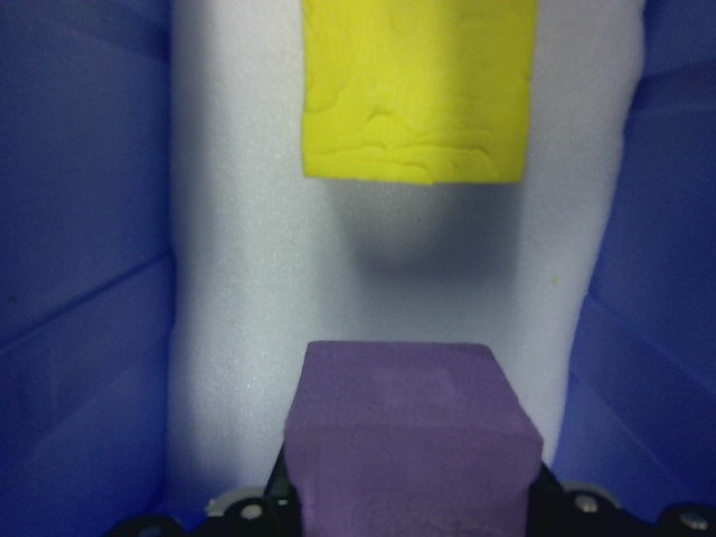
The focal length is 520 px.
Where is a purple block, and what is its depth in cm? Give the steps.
Location: (413, 441)
Endpoints: (284, 439), (540, 439)
Span in the image = 540 - 284 = 256 px
Physical span ≈ 5.8 cm
Depth = focal length × physical span / span in the image = 520 × 5.8 / 256 = 11.8 cm
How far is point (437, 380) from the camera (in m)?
0.139
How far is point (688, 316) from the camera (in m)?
0.153
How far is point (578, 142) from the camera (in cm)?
18.5
